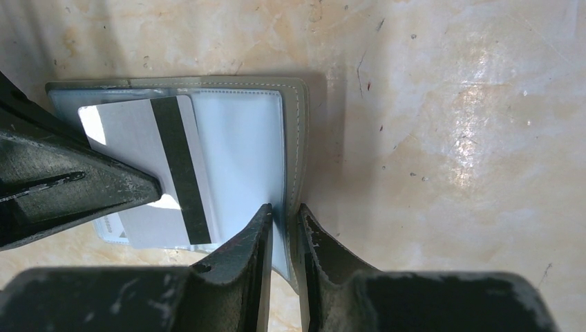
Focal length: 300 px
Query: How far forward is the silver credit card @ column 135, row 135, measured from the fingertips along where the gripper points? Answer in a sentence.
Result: The gripper's remaining advance to be level with the silver credit card @ column 135, row 135 is 3.2 cm.
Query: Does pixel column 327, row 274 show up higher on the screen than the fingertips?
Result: No.
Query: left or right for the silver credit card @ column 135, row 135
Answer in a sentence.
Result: In this image, the silver credit card @ column 135, row 135 sits on the gripper's left.
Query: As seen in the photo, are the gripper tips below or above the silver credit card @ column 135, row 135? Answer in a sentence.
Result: In the photo, the gripper tips are below the silver credit card @ column 135, row 135.
